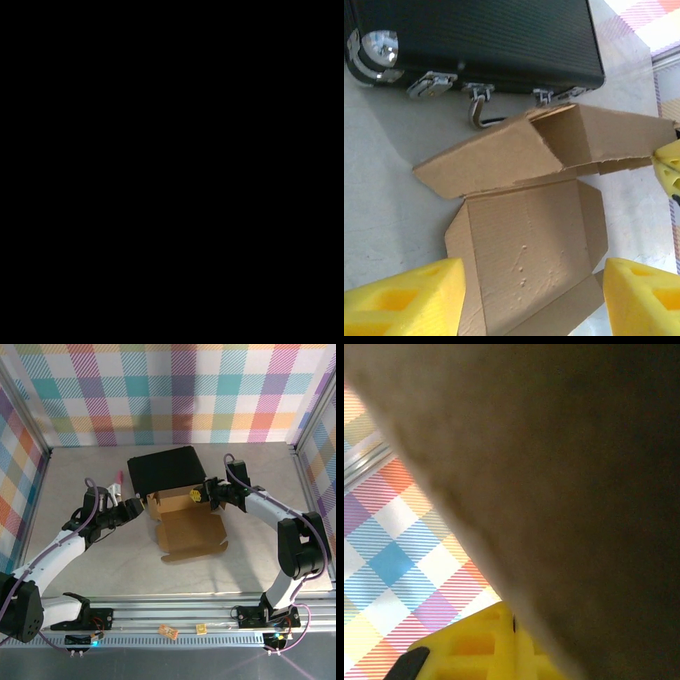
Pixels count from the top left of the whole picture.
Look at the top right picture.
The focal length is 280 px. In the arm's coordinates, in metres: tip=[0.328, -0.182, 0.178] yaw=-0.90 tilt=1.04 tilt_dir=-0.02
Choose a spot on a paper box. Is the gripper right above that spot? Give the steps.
Paper box: pixel (523, 239)
Where the gripper would land: (370, 259)
Error right in the picture ≈ 0.155 m
Error up in the picture ≈ 0.016 m
Picture right, in the arm's axes = (cos(yaw), sin(yaw)) = (cos(-0.90), sin(-0.90)) = (0.622, -0.783)
Picture up, in the arm's axes = (-sin(yaw), cos(yaw)) = (0.783, 0.622)
Move = error right * picture right + error up * picture up = 0.155 * (0.622, -0.783) + 0.016 * (0.783, 0.622) = (0.109, -0.111) m
Goal = tip + move = (0.328, -0.182) + (0.109, -0.111) = (0.437, -0.293) m
Distance to move = sqrt(0.109^2 + (-0.111)^2) = 0.156 m
Lined up (within 0.02 m)? 0.156 >= 0.02, so no
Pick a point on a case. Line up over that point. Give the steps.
Case: pixel (474, 42)
Where the gripper would land: (370, 259)
Error right in the picture ≈ 0.030 m
Error up in the picture ≈ 0.163 m
Picture right, in the arm's axes = (cos(yaw), sin(yaw)) = (cos(-0.90), sin(-0.90)) = (0.622, -0.783)
Picture up, in the arm's axes = (-sin(yaw), cos(yaw)) = (0.783, 0.622)
Move = error right * picture right + error up * picture up = 0.030 * (0.622, -0.783) + 0.163 * (0.783, 0.622) = (0.146, 0.078) m
Goal = tip + move = (0.328, -0.182) + (0.146, 0.078) = (0.474, -0.104) m
Distance to move = sqrt(0.146^2 + 0.078^2) = 0.166 m
Already lined up (within 0.02 m)? 0.166 >= 0.02, so no
